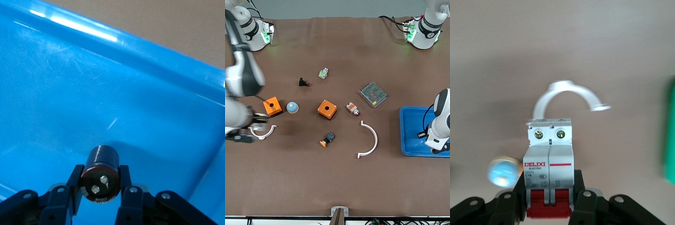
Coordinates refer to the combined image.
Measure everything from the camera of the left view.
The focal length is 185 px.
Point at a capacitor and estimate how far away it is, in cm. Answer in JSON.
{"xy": [100, 169], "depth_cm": 13.5}
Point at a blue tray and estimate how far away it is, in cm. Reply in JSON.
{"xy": [54, 91], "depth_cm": 19.8}
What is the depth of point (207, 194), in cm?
18.8
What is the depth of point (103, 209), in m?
0.228
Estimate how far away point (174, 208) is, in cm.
9.9
